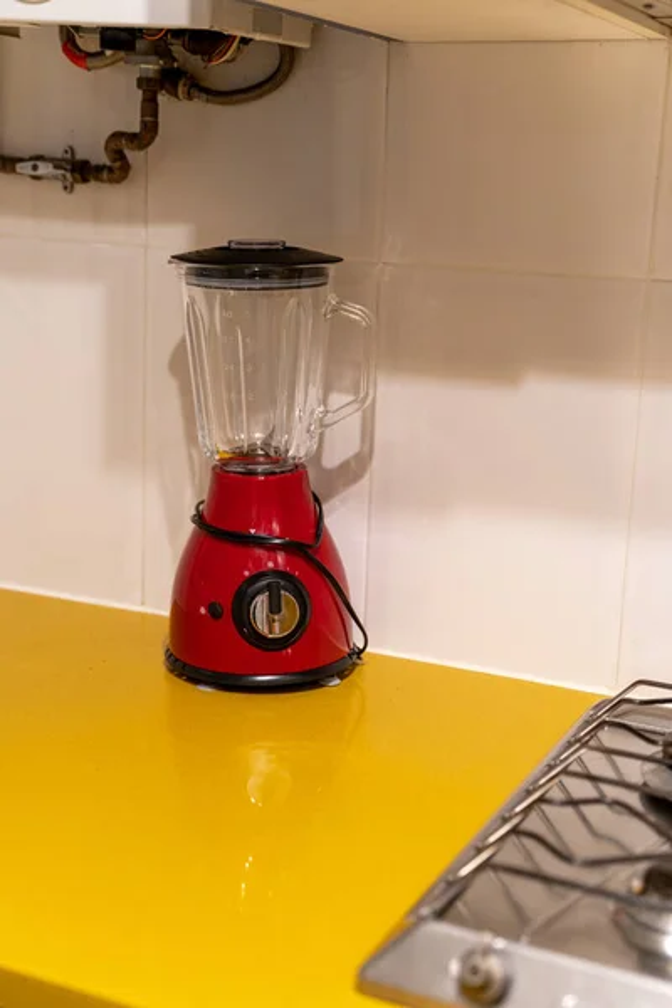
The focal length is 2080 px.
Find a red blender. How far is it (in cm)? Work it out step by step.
Location: (261, 474)
Edges: (261, 242), (261, 686)
Span in pixels = 686 − 242 = 444 px
Actual span ≈ 39.3 cm
Distance = focal length × actual span ÷ span in pixels = 2080 × 39.3 ÷ 444 = 184.1 cm
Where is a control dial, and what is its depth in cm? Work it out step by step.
Location: (271, 610)
Edges: (252, 644), (291, 575)
Span in pixels = √((291 − 252)² + (644 − 575)²) = 79 px
Actual span ≈ 6.9 cm
Distance = focal length × actual span ÷ span in pixels = 2080 × 6.9 ÷ 79 = 181.7 cm
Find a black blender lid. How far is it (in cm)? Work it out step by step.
Location: (256, 256)
Edges: (172, 257), (340, 256)
Span in pixels = √((340 − 172)² + (257 − 256)²) = 168 px
Actual span ≈ 14.4 cm
Distance = focal length × actual span ÷ span in pixels = 2080 × 14.4 ÷ 168 = 178.3 cm
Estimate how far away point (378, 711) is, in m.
1.831
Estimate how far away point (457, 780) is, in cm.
169.8
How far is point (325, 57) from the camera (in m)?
1.868
